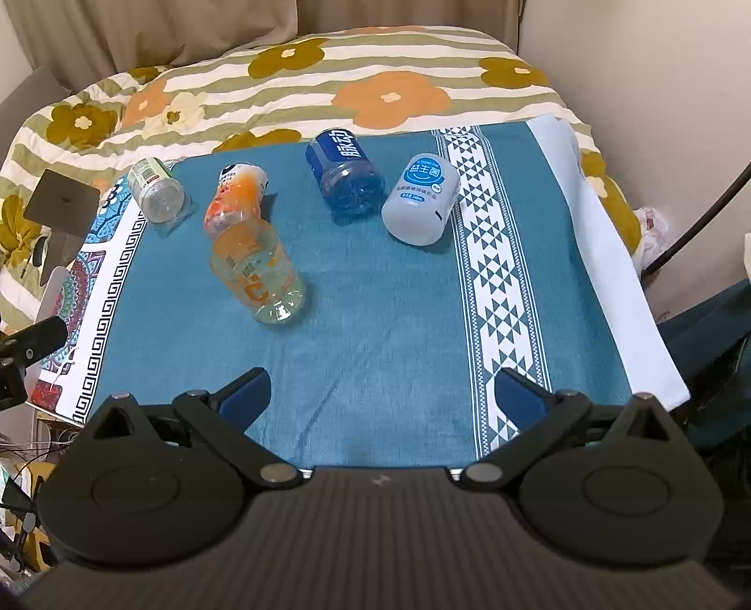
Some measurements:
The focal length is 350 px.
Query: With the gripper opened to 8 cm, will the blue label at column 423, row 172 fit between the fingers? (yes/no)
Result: Yes
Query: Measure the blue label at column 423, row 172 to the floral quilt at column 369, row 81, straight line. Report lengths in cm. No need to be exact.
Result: approx 69 cm
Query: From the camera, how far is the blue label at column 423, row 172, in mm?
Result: 313 mm from the camera.
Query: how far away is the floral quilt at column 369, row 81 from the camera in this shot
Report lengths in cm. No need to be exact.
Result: 83 cm from the camera.
